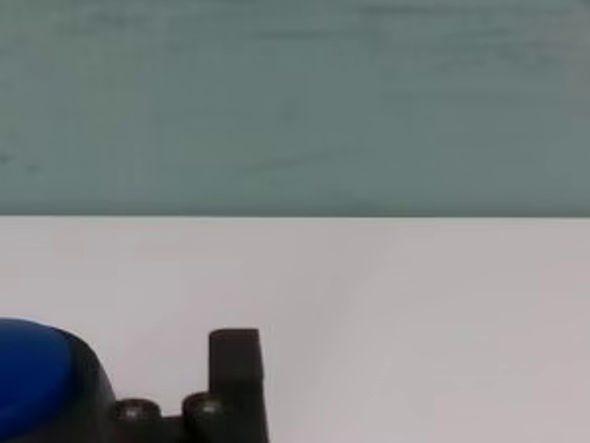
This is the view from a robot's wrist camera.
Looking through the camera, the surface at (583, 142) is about 48.2 cm away.
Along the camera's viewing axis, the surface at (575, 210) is 49.4 cm out.
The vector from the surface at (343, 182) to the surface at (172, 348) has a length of 13.1 cm.
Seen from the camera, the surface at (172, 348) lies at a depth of 40.7 cm.
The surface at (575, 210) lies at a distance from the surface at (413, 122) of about 7.3 cm.
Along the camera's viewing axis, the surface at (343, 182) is 50.7 cm out.
